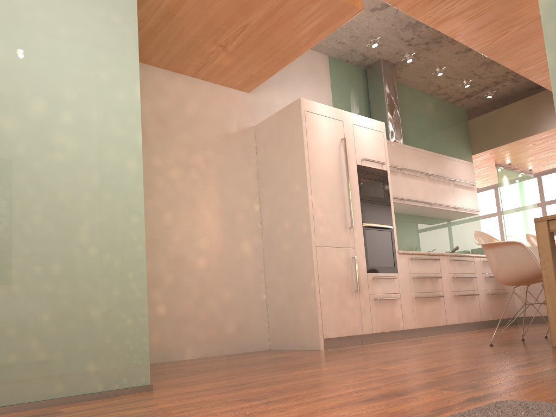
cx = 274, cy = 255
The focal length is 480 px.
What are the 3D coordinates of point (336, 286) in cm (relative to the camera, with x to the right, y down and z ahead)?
(56, 28, 431)

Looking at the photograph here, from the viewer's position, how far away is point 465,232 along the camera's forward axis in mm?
7086

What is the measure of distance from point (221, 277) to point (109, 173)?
224cm

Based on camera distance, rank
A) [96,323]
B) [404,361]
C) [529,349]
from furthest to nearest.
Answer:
[529,349] → [404,361] → [96,323]

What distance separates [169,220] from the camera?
4.19m

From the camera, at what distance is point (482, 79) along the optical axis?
669 centimetres

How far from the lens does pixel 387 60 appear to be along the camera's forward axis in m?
6.01

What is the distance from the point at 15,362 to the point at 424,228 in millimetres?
5534

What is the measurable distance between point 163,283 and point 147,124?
55.0 inches

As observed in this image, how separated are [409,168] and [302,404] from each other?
4.72 metres

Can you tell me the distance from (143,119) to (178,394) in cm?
286

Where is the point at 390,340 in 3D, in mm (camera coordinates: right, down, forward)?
(1131, 834, 4668)

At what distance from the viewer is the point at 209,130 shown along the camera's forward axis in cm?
459

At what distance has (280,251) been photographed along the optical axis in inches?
179

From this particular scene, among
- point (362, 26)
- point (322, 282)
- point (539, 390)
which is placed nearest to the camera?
point (539, 390)

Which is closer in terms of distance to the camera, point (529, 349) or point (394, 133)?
point (529, 349)

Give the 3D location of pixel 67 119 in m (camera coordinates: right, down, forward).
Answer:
(-0.95, -0.62, 2.20)

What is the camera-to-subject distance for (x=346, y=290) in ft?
14.4

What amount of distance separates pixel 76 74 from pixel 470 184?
224 inches

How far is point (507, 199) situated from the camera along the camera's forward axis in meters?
8.14

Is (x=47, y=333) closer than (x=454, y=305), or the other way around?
(x=47, y=333)

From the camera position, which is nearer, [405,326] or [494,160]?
[405,326]

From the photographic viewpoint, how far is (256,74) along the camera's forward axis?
4592 mm
